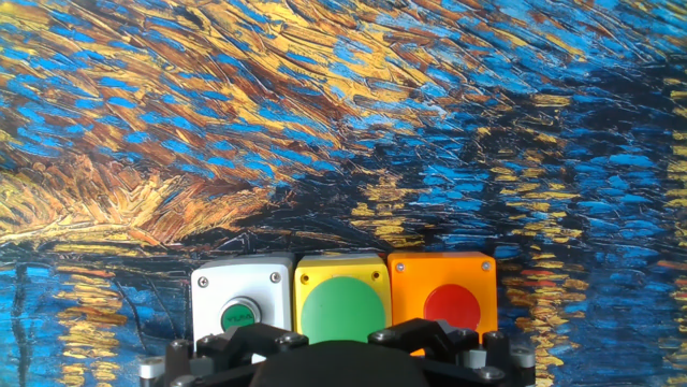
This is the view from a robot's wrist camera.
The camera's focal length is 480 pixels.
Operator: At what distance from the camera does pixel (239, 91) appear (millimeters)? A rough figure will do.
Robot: approx. 423 mm
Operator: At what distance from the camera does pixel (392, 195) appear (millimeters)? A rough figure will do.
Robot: approx. 424 mm
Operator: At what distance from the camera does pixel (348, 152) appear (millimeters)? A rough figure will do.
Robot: approx. 424 mm
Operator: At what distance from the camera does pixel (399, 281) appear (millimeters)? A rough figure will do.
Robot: approx. 360 mm
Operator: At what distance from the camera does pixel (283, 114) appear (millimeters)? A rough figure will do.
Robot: approx. 423 mm
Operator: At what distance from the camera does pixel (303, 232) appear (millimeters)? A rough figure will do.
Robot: approx. 423 mm
